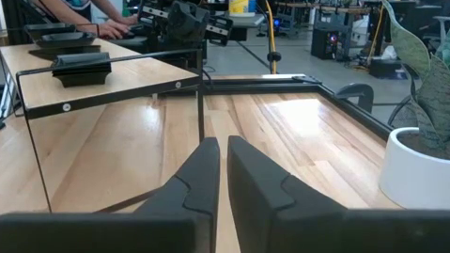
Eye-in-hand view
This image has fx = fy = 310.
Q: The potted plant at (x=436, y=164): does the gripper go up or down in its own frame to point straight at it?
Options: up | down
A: down
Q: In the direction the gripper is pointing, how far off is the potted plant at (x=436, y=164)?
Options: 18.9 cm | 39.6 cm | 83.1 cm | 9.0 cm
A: 18.9 cm
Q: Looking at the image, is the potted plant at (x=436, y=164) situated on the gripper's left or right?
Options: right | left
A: right
